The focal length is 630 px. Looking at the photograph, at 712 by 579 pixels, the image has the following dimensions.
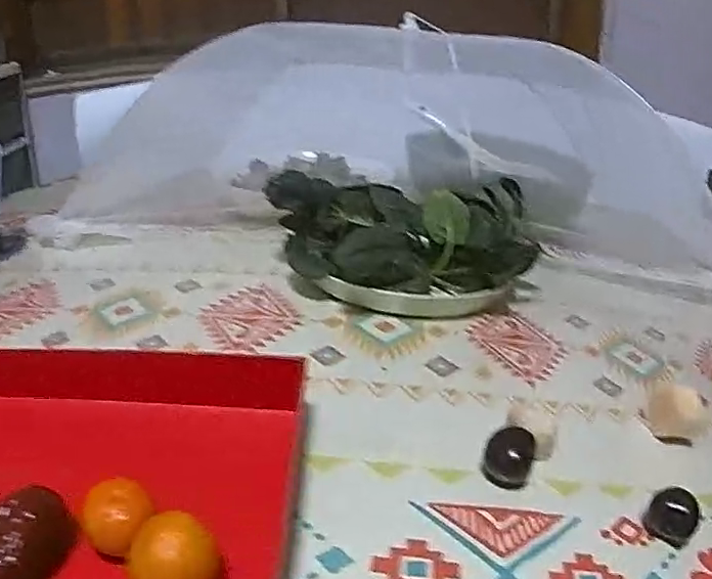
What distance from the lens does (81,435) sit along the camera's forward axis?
0.297 metres

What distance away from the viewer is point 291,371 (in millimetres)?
319

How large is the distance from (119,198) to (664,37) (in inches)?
56.89

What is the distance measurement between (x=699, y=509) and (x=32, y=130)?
1.738 metres

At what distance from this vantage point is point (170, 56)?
62.38 inches

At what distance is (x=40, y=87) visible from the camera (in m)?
1.506

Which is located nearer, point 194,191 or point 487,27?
point 194,191

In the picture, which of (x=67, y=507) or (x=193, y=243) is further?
(x=193, y=243)

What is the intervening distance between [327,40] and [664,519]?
549mm

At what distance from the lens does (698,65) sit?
1419 mm

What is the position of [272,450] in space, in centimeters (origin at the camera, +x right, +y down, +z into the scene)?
(-4.1, 7.9, 30.0)

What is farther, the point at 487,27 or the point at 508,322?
the point at 487,27

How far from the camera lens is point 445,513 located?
274mm

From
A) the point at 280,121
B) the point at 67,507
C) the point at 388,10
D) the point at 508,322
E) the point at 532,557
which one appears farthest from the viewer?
the point at 388,10

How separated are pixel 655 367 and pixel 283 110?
16.82 inches

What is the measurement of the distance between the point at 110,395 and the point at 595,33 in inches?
60.03

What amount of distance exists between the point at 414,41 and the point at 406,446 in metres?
0.465

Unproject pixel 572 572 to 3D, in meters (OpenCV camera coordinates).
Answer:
(0.100, 0.117, 0.245)

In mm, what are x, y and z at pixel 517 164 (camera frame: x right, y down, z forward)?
(165, -133, 622)

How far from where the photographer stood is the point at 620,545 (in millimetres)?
262

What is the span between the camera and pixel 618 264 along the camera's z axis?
558mm

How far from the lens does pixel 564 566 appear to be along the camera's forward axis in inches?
9.78

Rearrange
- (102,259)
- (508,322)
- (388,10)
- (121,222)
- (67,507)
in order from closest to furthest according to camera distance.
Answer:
1. (67,507)
2. (508,322)
3. (102,259)
4. (121,222)
5. (388,10)
